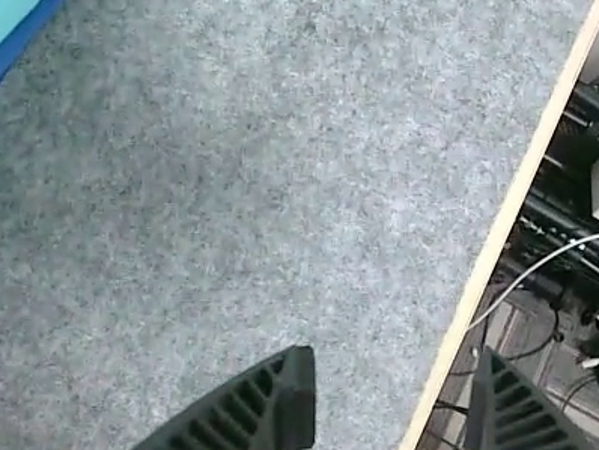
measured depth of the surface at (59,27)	10 inches
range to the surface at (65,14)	10 inches
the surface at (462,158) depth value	10 inches
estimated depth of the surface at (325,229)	10 inches
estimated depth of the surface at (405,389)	9 inches
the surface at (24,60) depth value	9 inches
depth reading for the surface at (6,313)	9 inches
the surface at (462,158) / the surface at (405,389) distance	4 inches
